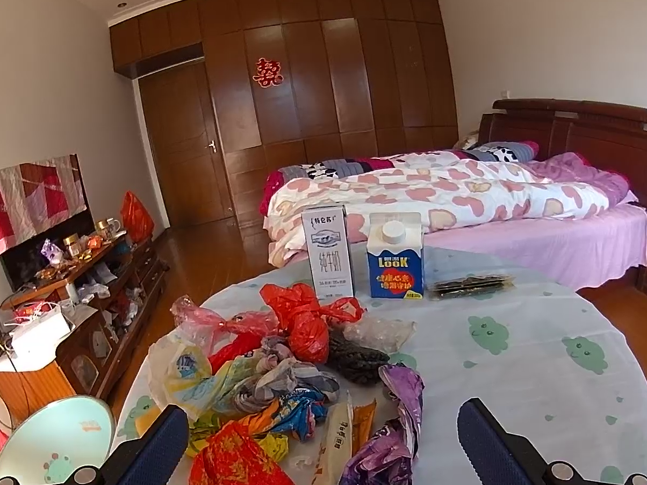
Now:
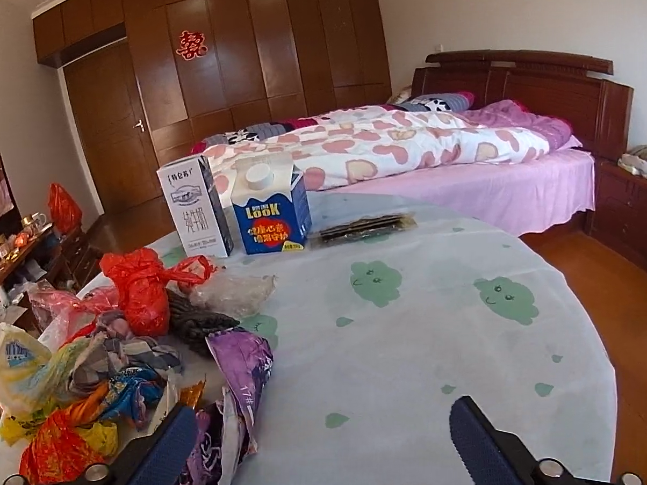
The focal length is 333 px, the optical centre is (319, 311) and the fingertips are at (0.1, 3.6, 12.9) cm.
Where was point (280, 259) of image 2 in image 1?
[405, 306]
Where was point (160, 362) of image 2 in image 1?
[327, 385]
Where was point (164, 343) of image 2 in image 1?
[324, 369]
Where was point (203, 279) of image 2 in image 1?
[355, 318]
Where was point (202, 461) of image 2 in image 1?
[400, 466]
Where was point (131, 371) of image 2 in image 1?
[300, 392]
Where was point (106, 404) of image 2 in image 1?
[280, 418]
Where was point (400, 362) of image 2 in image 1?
[515, 397]
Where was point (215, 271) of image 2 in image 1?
[363, 312]
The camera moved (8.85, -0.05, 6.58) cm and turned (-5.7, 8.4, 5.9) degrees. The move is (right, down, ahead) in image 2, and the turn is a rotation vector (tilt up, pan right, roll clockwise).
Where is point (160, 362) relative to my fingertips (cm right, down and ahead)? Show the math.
Same point in image 1: (327, 385)
Lens distortion: too large to triangulate
Depth by eye ≈ 22.8 cm
Right of the camera ≈ -12.0 cm
Down from the camera ≈ 3.8 cm
From the fingertips = (right, down, depth) - fingertips = (-12.0, 3.8, 22.8) - (0.1, 3.6, 12.9) = (-12.1, 0.2, 9.9) cm
Is that point where the fingertips would close? no
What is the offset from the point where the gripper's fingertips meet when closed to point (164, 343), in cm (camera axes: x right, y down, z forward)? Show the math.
Same point in image 1: (324, 369)
Lens distortion: too large to triangulate
Depth by eye ≈ 26.8 cm
Right of the camera ≈ -13.6 cm
Down from the camera ≈ 2.8 cm
From the fingertips = (right, down, depth) - fingertips = (-13.6, 2.8, 26.8) - (0.1, 3.6, 12.9) = (-13.7, -0.8, 13.9) cm
Is that point where the fingertips would close? no
